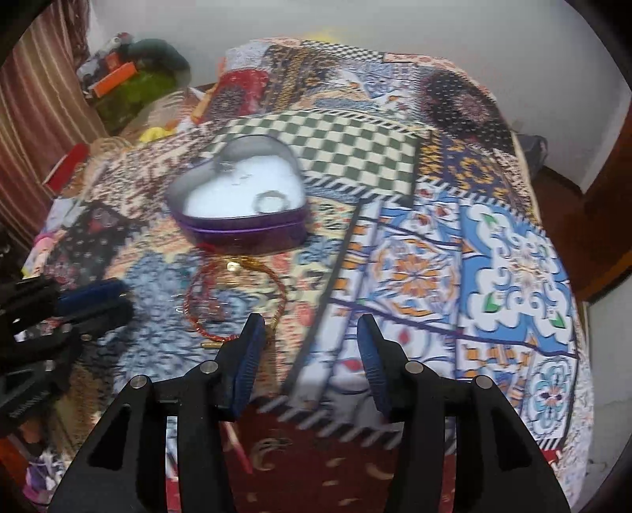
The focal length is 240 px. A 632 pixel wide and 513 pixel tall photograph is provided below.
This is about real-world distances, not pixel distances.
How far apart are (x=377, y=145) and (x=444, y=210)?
9.1 cm

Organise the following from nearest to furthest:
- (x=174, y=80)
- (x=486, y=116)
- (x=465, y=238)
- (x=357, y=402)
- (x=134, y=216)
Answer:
(x=357, y=402), (x=465, y=238), (x=134, y=216), (x=486, y=116), (x=174, y=80)

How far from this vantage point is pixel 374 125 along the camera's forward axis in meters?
0.221

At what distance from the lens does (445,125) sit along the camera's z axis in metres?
0.389

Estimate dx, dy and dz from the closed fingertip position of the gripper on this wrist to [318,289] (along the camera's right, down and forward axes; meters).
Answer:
(0.005, -0.020, 0.014)

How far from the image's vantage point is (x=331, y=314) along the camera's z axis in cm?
13.4

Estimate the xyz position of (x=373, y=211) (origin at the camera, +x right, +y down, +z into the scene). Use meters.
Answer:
(0.049, -0.037, 0.174)

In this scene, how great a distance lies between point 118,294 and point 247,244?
97 millimetres

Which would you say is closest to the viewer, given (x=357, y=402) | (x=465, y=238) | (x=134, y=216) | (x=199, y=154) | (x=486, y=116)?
(x=357, y=402)

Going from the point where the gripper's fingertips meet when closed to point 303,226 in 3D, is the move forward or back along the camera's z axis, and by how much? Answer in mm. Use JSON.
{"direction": "forward", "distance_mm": 24}

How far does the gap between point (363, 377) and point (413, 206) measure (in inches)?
5.21

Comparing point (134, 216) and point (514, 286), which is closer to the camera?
point (514, 286)

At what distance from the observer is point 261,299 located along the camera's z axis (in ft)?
0.459

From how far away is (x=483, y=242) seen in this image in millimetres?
153

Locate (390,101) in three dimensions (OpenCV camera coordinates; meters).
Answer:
(0.173, -0.334, 0.409)

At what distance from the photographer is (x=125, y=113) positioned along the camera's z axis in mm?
983

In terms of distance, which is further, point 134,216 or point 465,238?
point 134,216

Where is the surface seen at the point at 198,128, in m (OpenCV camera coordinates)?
(-0.136, -0.165, 0.248)

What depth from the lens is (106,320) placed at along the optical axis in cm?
10.1

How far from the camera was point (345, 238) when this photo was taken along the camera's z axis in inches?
6.40

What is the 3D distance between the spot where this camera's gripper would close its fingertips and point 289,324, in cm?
1.2

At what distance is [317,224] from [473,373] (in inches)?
5.53

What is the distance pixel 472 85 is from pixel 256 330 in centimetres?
71.4

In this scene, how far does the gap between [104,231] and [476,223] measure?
0.344 meters

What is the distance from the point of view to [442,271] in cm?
14.4

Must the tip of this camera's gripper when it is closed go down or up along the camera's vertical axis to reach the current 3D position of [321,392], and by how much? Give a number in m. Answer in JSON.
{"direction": "down", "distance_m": 0.027}

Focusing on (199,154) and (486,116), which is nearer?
(199,154)
